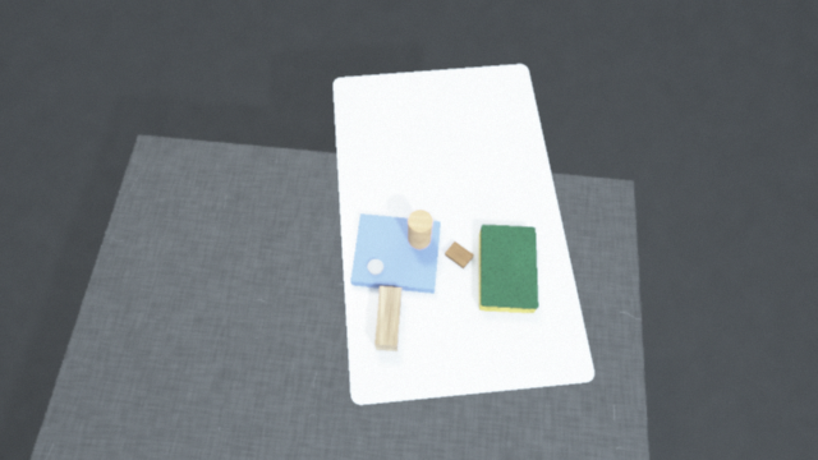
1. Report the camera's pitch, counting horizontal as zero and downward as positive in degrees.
67°.
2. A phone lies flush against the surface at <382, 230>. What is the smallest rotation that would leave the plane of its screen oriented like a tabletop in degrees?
0°.
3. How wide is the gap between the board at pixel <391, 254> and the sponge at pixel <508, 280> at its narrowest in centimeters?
5.4 centimeters.
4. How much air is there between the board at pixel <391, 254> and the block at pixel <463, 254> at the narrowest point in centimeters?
0.9 centimeters.
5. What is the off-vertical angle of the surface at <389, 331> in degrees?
90°.
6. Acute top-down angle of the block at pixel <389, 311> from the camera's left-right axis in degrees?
86°.
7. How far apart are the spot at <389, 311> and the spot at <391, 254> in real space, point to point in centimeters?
8.4 centimeters.
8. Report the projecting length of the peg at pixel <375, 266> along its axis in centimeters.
0.6 centimeters.
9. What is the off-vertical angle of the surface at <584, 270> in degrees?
90°.
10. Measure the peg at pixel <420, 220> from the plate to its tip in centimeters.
6.0 centimeters.
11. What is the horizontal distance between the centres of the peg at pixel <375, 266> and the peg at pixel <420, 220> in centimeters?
7.2 centimeters.
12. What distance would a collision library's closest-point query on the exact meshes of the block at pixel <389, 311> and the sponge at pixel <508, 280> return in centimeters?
10.2 centimeters.
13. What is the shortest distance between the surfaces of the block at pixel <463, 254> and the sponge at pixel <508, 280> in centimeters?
0.7 centimeters.
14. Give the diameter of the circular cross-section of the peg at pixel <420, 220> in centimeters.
3.2 centimeters.
